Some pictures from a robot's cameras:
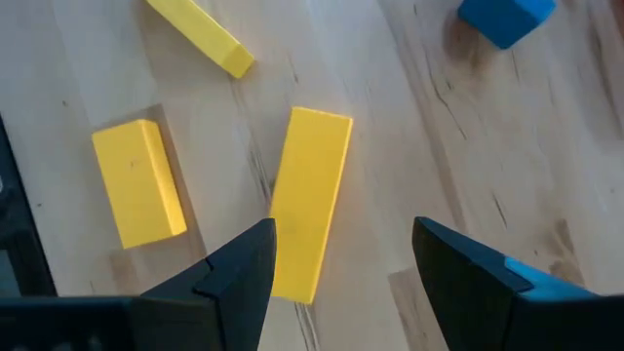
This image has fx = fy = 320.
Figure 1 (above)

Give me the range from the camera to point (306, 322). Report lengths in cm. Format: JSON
{"value_cm": 16.2}
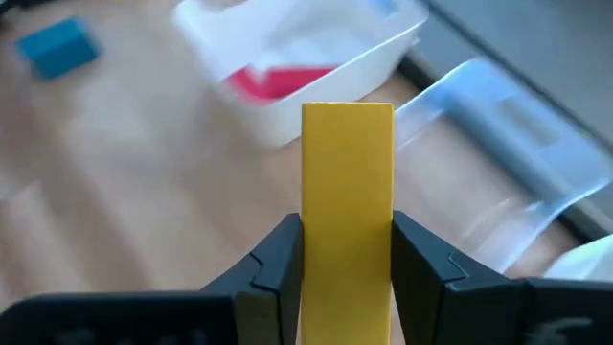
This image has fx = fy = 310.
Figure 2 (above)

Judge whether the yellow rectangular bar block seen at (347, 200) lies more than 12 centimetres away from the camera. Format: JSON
{"value": false}
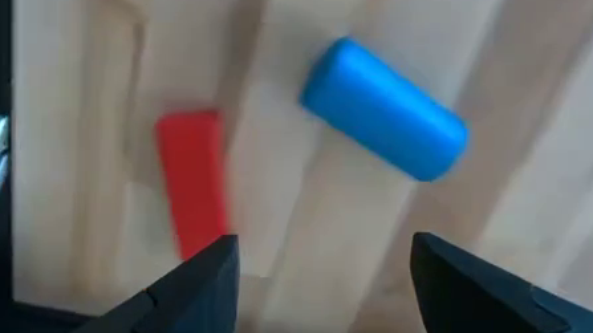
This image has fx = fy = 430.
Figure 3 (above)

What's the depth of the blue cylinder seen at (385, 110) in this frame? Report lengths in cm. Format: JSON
{"value_cm": 16.6}
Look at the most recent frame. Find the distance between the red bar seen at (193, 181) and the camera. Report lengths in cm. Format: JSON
{"value_cm": 19.0}
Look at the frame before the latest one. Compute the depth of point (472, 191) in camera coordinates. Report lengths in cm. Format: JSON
{"value_cm": 30.2}
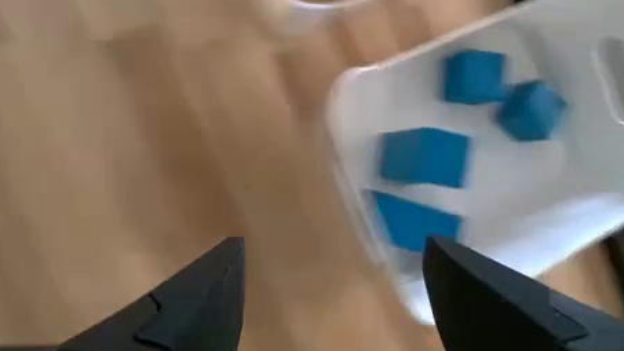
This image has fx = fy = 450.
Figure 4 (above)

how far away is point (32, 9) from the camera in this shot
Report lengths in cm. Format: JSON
{"value_cm": 24.5}
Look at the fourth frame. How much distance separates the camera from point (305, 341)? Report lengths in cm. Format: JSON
{"value_cm": 29.3}
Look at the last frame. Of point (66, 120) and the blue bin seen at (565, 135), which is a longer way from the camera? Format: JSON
{"value": "blue bin seen at (565, 135)"}
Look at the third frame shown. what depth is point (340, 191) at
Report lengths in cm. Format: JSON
{"value_cm": 20.6}
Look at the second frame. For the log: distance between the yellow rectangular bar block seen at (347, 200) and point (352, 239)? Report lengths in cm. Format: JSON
{"value_cm": 1.2}
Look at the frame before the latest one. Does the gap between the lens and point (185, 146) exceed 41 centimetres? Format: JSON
{"value": false}
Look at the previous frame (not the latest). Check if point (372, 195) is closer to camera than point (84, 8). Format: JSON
{"value": false}
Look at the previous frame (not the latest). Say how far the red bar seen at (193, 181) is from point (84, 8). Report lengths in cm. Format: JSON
{"value_cm": 8.1}
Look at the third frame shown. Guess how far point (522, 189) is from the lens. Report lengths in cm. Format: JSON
{"value_cm": 20.7}
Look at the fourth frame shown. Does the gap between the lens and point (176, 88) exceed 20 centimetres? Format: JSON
{"value": true}
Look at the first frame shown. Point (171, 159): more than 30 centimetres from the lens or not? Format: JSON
{"value": false}
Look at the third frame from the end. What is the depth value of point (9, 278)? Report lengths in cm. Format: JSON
{"value_cm": 23.8}
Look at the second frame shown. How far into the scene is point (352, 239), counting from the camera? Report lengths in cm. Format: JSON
{"value_cm": 9.4}
